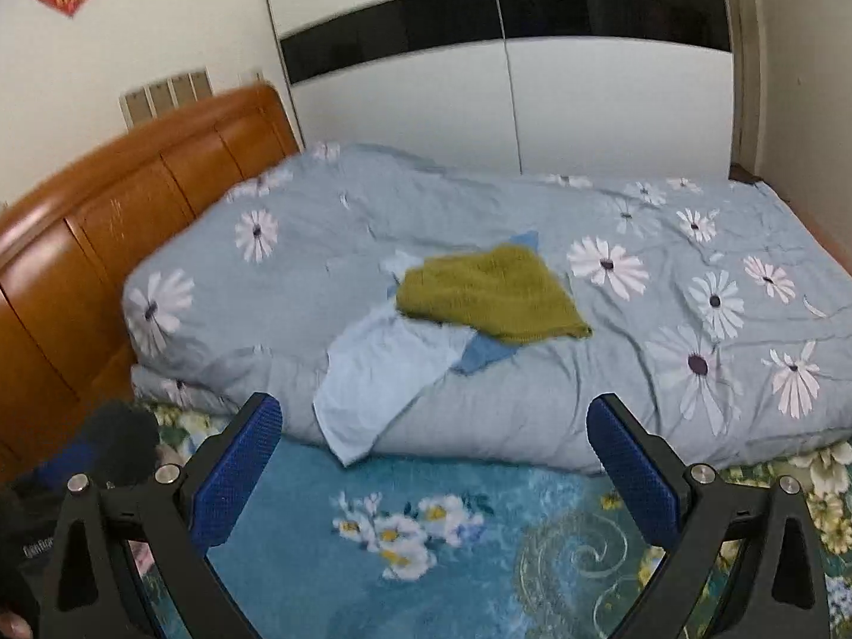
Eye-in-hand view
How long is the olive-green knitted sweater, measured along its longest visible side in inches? 12.9
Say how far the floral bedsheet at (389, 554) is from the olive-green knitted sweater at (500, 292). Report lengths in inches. 19.7
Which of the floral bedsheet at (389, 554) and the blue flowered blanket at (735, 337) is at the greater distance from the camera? blue flowered blanket
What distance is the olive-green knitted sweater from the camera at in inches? 27.5
